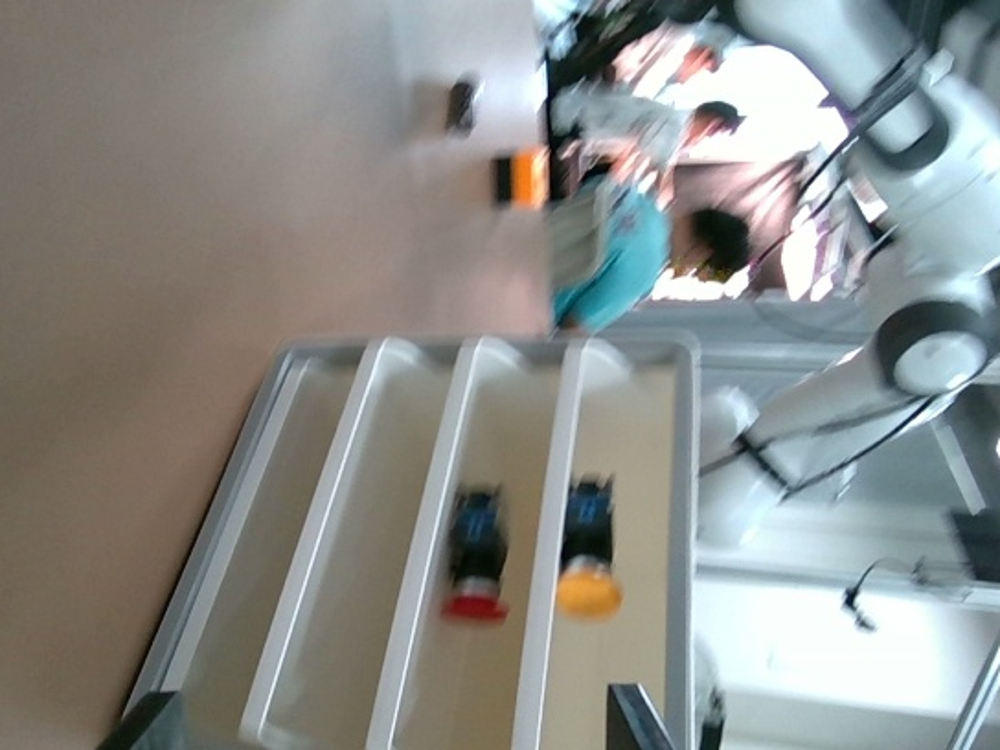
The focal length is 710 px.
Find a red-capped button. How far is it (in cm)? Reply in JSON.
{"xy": [477, 565], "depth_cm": 42.3}
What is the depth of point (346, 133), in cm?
61.5
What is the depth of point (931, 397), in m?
0.79
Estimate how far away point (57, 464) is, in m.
0.34
